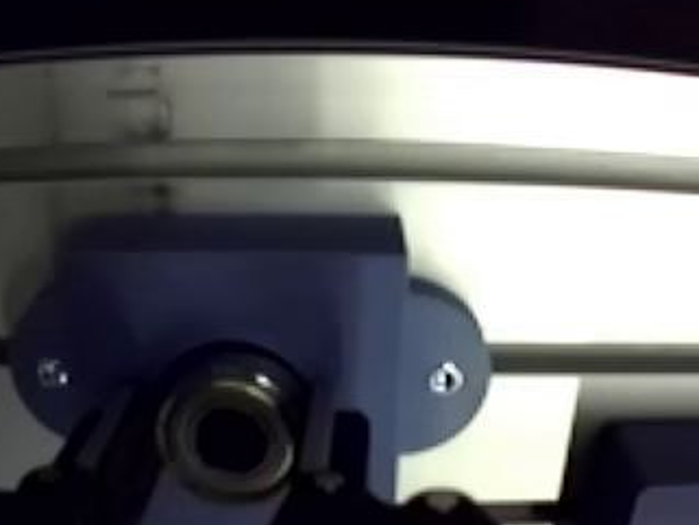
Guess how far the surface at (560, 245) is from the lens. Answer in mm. 194 mm
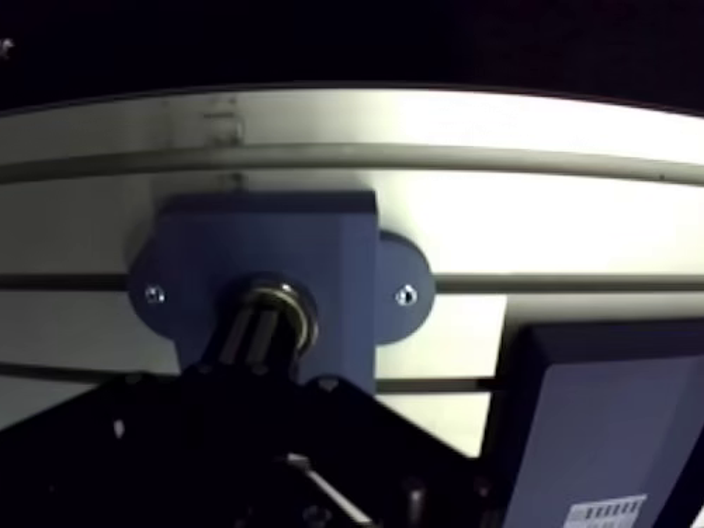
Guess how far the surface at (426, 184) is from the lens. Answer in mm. 190 mm
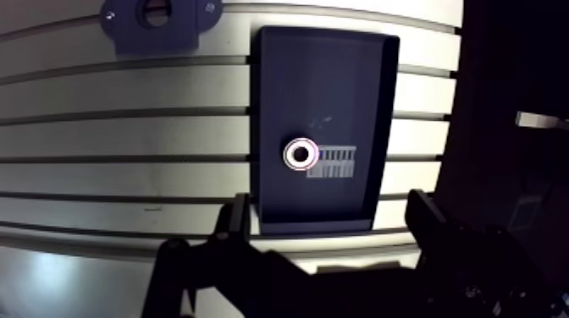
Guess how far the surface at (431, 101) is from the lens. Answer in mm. 319 mm
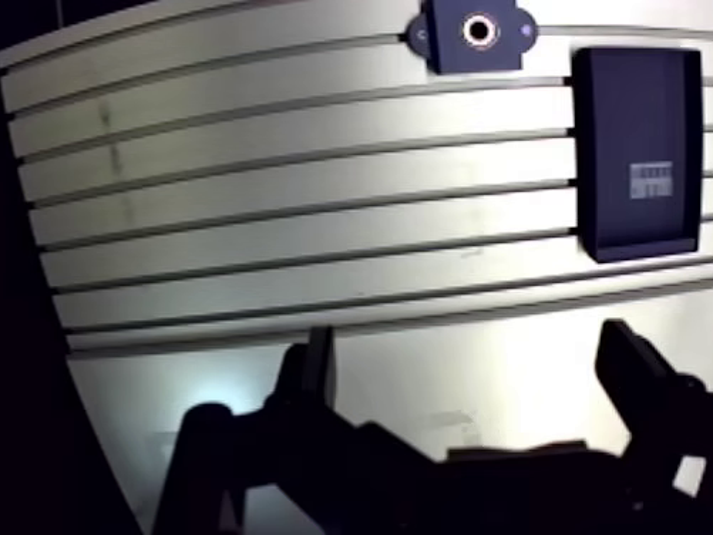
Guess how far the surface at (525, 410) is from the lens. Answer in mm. 580 mm
